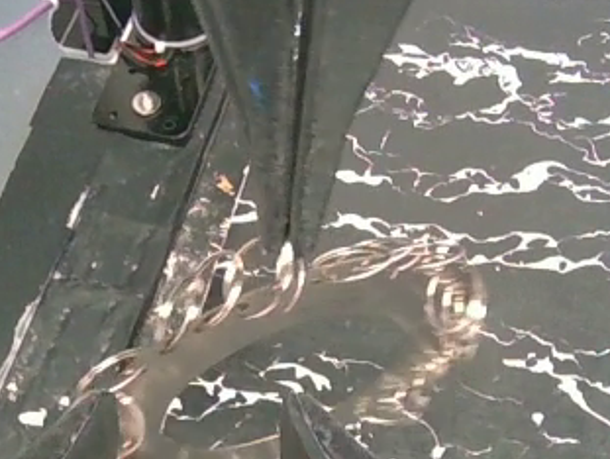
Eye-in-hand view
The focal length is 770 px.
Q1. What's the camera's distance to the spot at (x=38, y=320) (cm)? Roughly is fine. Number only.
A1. 45

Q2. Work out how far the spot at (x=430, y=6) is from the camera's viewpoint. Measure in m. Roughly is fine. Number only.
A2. 0.58

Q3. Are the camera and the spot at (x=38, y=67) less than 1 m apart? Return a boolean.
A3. True

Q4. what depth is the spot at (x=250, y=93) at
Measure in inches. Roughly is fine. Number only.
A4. 6

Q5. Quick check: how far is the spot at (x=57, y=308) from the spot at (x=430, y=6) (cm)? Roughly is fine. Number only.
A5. 34

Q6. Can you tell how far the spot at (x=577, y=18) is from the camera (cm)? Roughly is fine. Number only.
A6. 58

